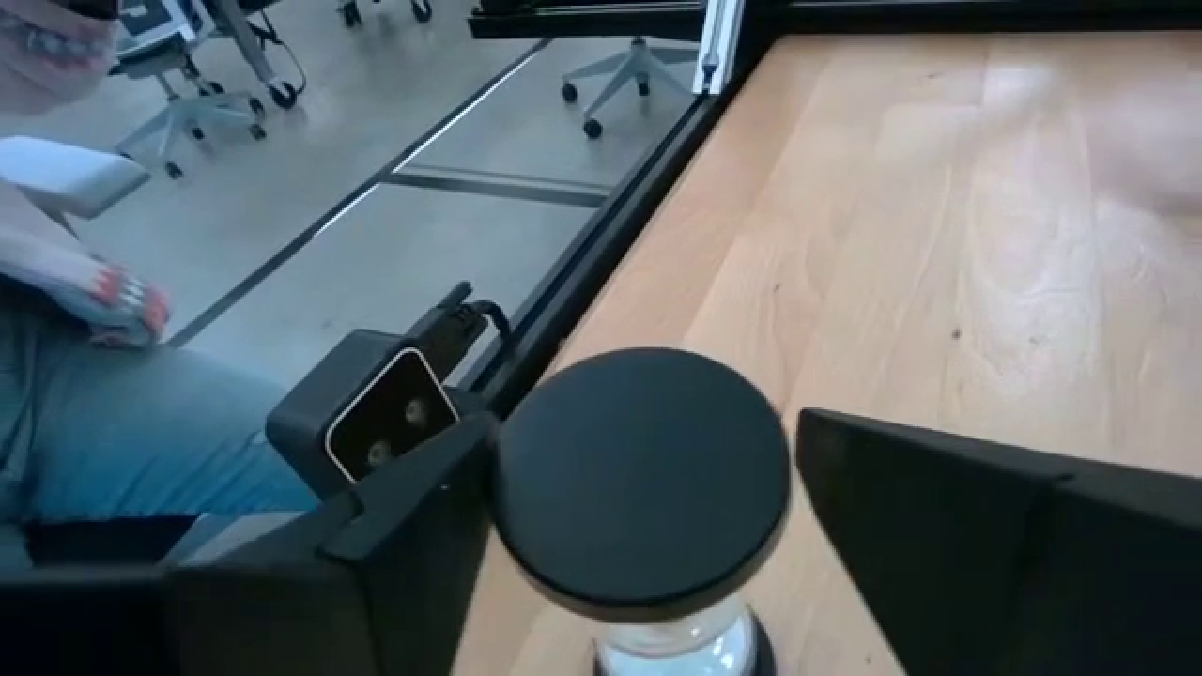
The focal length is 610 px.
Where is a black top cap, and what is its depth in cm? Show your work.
Location: (641, 479)
Endpoints: (493, 486), (789, 486)
Span in the image = 789 - 493 = 296 px
Actual span ≈ 4.3 cm
Depth = focal length * actual span / span in the image = 610 * 4.3 / 296 = 8.9 cm
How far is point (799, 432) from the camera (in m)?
0.11
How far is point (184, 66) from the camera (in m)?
2.67
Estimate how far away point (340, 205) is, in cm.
204.2
